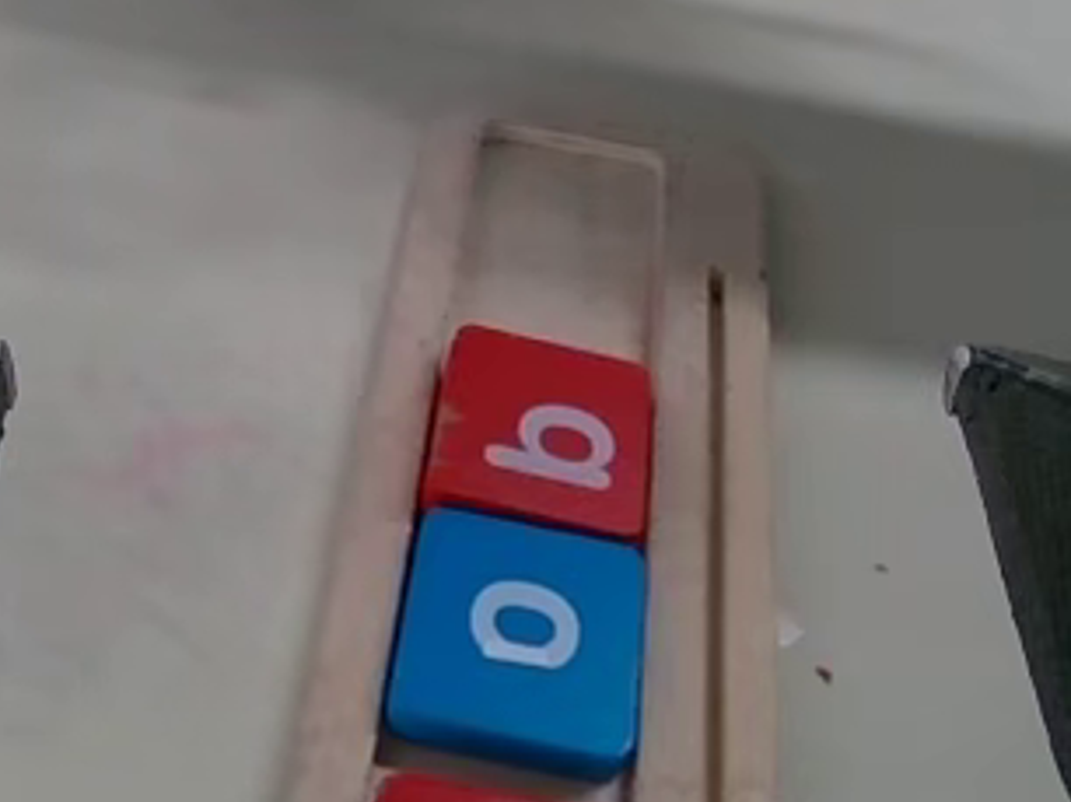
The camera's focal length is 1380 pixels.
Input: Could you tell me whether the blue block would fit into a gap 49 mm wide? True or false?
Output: True.
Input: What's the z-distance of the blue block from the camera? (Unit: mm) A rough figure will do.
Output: Around 163 mm.
